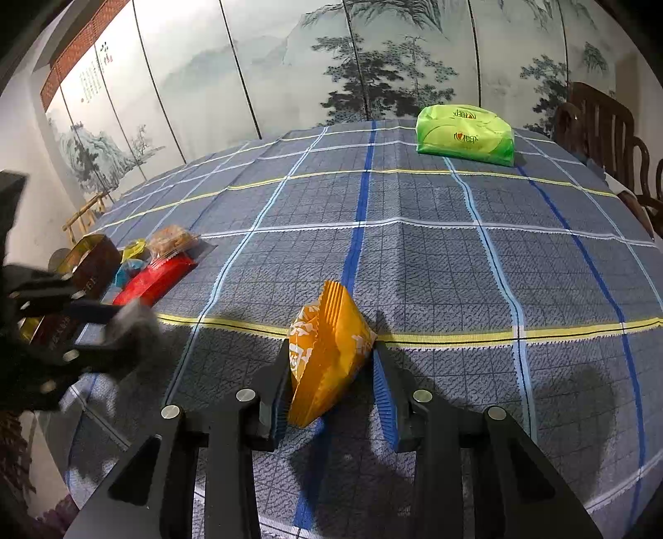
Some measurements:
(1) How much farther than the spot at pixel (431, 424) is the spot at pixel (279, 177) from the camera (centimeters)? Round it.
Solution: 26 cm
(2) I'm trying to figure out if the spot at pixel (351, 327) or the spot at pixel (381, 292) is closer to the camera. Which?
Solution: the spot at pixel (351, 327)
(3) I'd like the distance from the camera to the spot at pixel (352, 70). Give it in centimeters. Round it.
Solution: 72 cm
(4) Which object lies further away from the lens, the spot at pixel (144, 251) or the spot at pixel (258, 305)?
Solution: the spot at pixel (144, 251)
